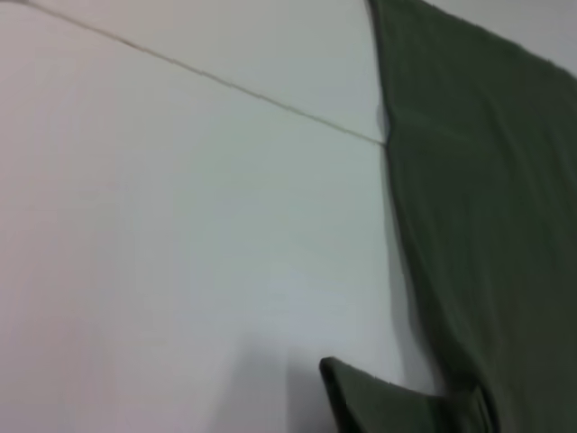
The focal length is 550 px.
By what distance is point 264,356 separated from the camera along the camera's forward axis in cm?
24.6

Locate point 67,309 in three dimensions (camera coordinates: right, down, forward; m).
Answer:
(-0.085, 0.035, 0.217)

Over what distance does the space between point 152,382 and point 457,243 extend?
0.22m

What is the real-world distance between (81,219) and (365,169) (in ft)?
0.61

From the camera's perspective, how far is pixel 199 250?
0.860 ft

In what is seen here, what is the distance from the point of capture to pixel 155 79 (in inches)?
12.40

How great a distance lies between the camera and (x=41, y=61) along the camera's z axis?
0.932 feet

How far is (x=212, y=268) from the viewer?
0.852 ft

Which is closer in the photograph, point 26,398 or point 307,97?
point 26,398

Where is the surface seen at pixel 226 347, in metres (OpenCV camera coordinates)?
(-0.024, 0.056, 0.240)

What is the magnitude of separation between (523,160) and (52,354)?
0.39m

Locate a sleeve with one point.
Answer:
(379,400)

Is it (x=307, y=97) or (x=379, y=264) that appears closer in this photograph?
(x=379, y=264)

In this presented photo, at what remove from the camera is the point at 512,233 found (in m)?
0.39

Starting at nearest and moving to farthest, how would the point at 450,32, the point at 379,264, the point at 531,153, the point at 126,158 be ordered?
the point at 126,158, the point at 379,264, the point at 531,153, the point at 450,32

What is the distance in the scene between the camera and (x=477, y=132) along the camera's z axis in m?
0.45

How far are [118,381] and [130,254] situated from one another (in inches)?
2.24

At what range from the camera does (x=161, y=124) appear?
29.7 centimetres
